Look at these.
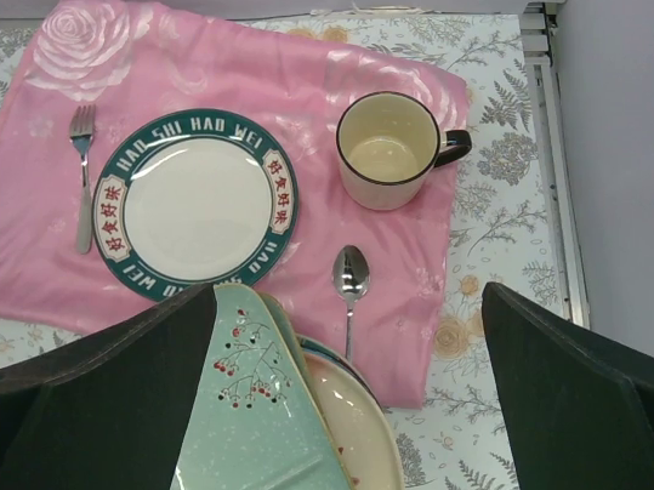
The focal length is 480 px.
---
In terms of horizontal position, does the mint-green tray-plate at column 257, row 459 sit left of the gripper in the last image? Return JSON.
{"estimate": true}
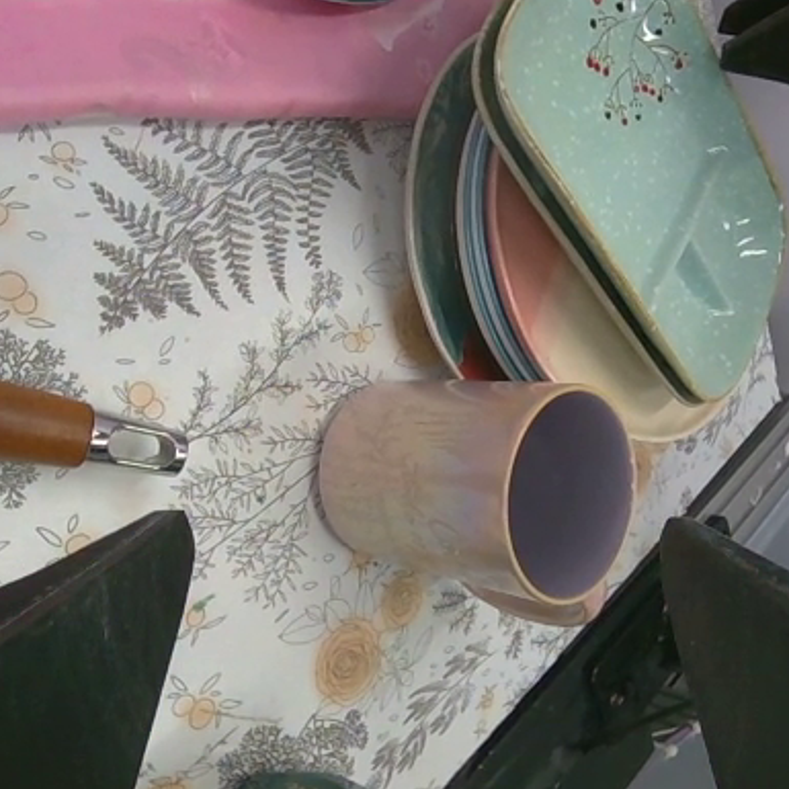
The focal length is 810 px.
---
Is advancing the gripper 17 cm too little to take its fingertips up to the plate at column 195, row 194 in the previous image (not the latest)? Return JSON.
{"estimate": true}
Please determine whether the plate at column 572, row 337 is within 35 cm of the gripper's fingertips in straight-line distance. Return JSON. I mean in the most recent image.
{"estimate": true}
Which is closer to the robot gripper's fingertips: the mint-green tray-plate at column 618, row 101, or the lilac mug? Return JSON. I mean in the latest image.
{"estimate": "lilac mug"}
